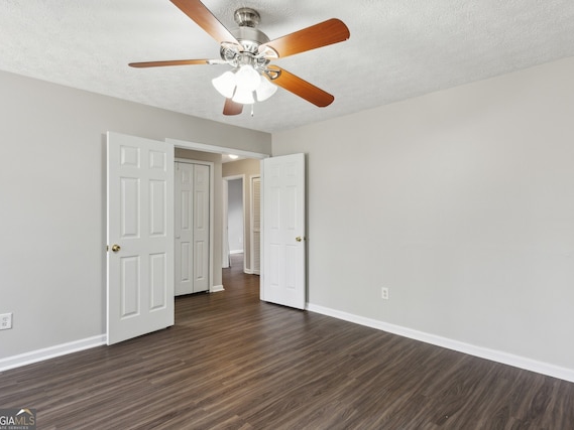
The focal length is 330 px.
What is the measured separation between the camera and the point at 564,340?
8.05 ft

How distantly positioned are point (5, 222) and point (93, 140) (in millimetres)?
1002

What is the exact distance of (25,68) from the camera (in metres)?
2.69

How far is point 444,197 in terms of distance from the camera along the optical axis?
10.2 feet

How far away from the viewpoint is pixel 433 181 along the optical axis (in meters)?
3.18

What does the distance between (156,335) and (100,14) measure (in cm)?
287

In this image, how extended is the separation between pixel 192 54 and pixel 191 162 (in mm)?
2849

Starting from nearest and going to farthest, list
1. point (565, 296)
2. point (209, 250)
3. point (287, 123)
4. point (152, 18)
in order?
point (152, 18), point (565, 296), point (287, 123), point (209, 250)

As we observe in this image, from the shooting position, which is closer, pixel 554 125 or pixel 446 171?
pixel 554 125

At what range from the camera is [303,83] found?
201 centimetres

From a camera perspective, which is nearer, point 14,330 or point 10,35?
point 10,35

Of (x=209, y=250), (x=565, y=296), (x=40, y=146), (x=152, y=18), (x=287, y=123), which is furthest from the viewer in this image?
(x=209, y=250)

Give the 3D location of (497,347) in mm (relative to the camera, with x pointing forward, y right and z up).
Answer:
(2769, 1822, -1149)

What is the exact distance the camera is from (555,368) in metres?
2.49

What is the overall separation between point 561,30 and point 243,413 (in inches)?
126

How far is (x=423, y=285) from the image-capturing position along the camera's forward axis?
3.25 meters

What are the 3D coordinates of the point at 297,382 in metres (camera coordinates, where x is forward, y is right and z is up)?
(2.47, 0.08, -1.27)

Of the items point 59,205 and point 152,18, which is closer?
point 152,18

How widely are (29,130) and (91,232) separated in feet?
3.30

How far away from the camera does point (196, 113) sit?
3796mm

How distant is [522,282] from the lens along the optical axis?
2.66 m

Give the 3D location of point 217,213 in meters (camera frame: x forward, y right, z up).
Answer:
(5.44, -1.15, 0.02)

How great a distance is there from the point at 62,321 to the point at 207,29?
113 inches
